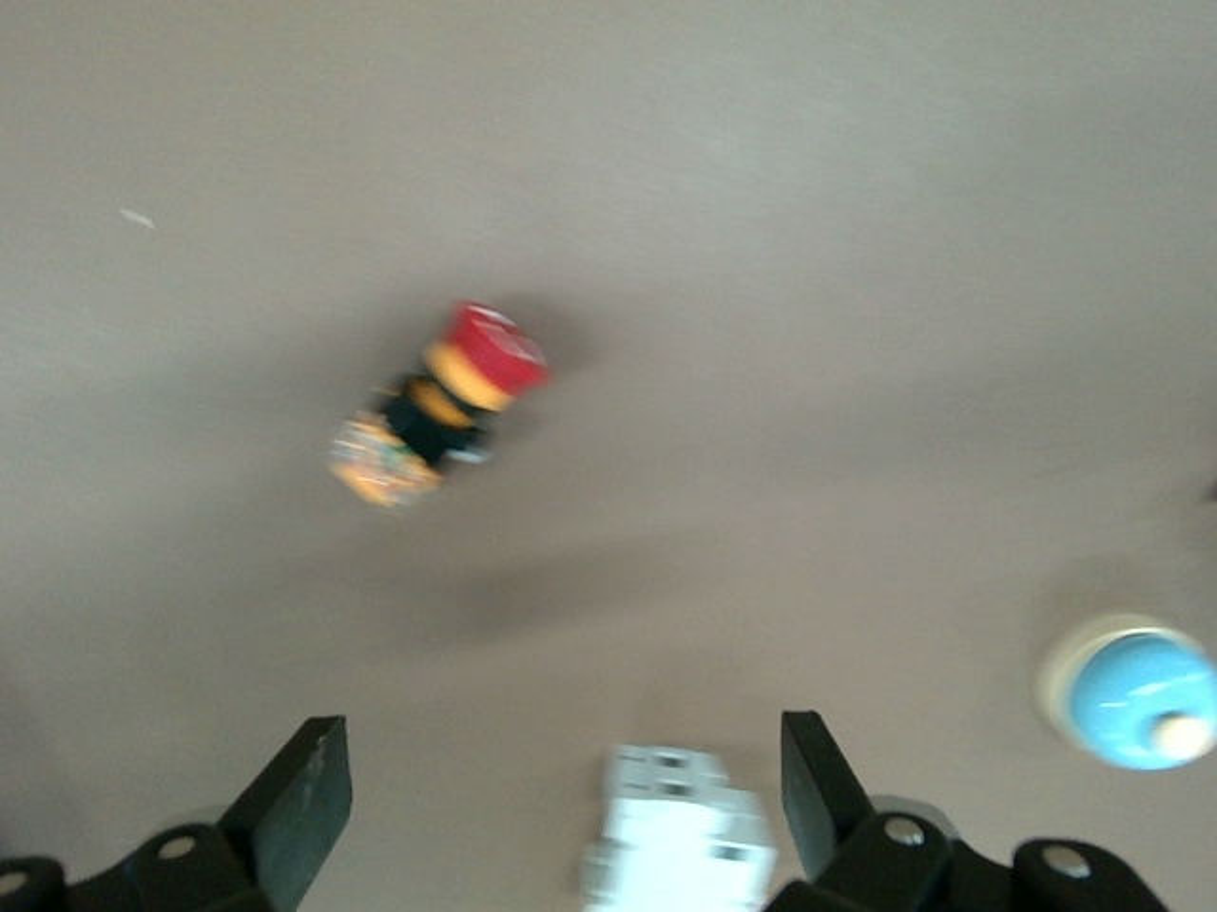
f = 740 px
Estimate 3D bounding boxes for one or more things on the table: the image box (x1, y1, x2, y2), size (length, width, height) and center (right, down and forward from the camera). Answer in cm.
toy figure: [331, 302, 548, 505], [8.3, 4.1, 3.1], [-6.1, -1.7, 27.2] cm

